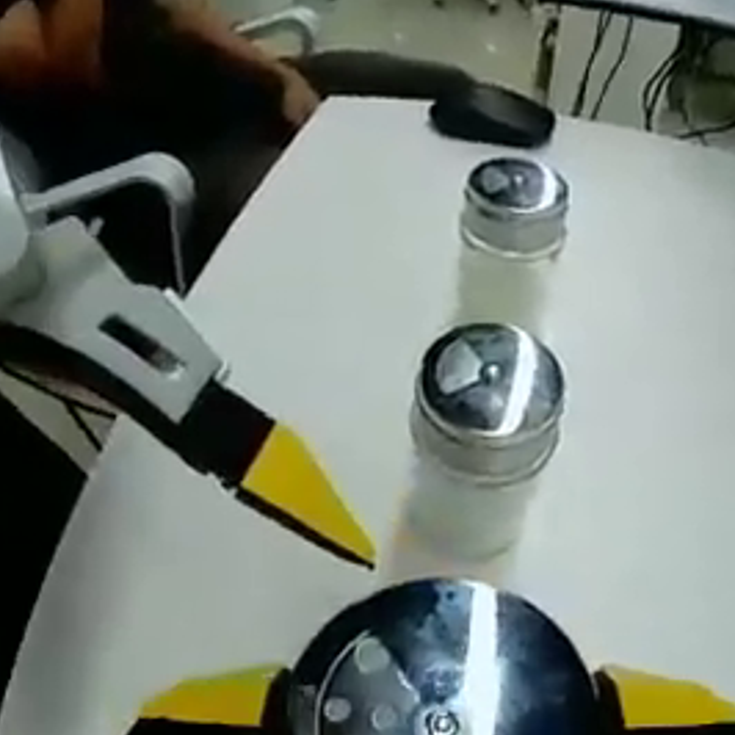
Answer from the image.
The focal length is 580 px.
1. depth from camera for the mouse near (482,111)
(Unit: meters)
0.404 meters.
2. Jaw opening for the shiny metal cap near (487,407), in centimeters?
I'd estimate 4.2 centimeters.
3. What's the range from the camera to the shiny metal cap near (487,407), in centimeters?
Somewhere near 16.3 centimeters.
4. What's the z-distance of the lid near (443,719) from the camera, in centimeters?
Maybe 9.1 centimeters.
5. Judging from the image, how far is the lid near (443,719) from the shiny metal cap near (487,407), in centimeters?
9.1 centimeters
